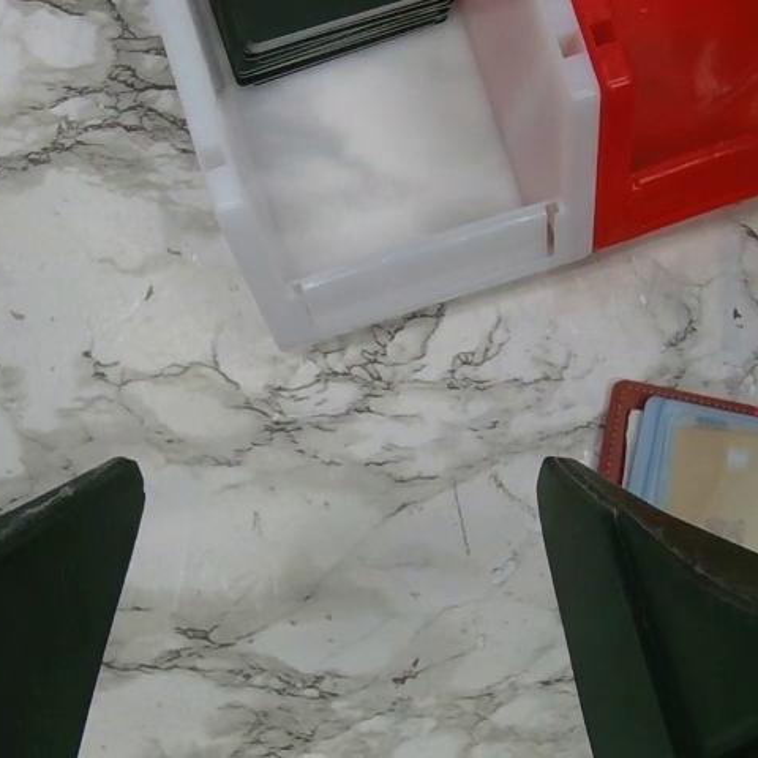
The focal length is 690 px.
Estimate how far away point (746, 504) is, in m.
0.269
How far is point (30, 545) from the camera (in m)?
0.098
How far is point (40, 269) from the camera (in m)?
0.280
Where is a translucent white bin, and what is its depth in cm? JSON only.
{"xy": [400, 165], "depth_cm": 27.7}
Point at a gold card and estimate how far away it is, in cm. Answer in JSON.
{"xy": [739, 469], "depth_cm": 27.0}
